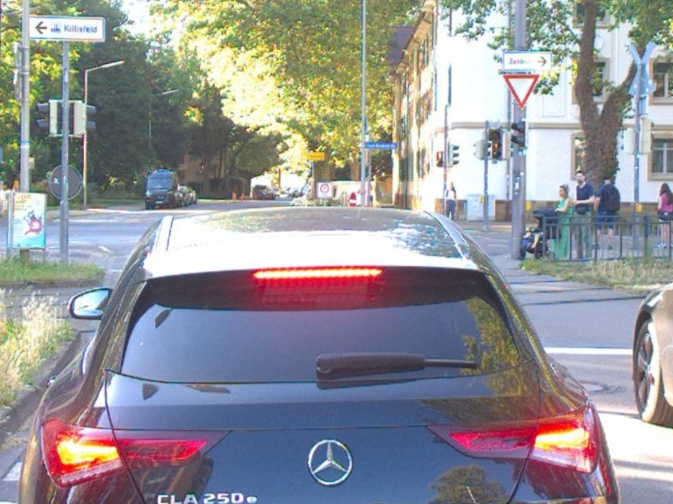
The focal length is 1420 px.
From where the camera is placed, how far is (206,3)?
68083 millimetres

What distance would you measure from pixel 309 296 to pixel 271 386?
0.36 metres

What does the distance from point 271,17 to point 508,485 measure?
5898cm

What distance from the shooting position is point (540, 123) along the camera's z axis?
5842 cm

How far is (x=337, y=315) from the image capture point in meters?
3.96

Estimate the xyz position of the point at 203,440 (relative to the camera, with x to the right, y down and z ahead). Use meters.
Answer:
(-0.34, 0.46, 3.66)

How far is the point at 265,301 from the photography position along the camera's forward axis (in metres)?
4.08

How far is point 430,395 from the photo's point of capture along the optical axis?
3.70m

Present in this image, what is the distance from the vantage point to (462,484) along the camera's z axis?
3.58 metres

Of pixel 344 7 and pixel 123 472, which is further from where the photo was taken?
pixel 344 7

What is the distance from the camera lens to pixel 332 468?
3490 mm

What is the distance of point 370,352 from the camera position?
3.79 m

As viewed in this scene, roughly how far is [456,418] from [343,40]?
61.0 meters

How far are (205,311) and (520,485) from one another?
3.16 ft

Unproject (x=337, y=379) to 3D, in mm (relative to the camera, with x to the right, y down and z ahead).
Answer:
(1, 317, 3758)

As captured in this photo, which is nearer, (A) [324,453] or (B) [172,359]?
(A) [324,453]

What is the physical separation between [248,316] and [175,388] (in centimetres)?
30

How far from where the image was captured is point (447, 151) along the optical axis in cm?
6368

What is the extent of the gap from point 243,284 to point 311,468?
666 millimetres

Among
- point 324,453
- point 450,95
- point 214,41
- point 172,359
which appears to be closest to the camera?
point 324,453

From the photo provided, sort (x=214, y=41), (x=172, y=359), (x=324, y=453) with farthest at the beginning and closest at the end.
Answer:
(x=214, y=41), (x=172, y=359), (x=324, y=453)

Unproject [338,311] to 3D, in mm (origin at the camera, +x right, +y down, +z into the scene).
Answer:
(4, 156, 3967)

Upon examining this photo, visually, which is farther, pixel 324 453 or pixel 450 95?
pixel 450 95
